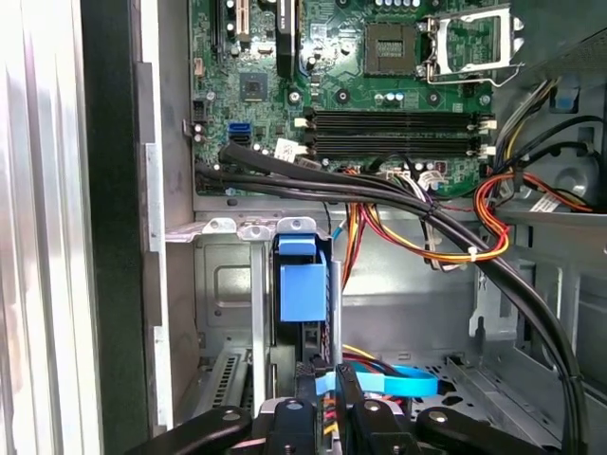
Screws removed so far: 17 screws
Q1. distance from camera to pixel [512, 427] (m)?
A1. 0.233 m

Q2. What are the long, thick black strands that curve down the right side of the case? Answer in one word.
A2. Cables

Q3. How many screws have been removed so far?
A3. 17 screws

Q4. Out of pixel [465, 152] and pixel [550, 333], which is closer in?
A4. pixel [550, 333]

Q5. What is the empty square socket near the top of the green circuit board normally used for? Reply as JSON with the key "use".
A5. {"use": "holding a computer processor"}

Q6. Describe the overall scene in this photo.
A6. The photo looks into an open metal computer case with a green circuit board at the top and bundles of black and coloured cables running across it. Lower down there are blue plastic parts between metal supports, and a black gripper reaches in from the bottom edge. A ridged, pale metallic surface stands along the left side.

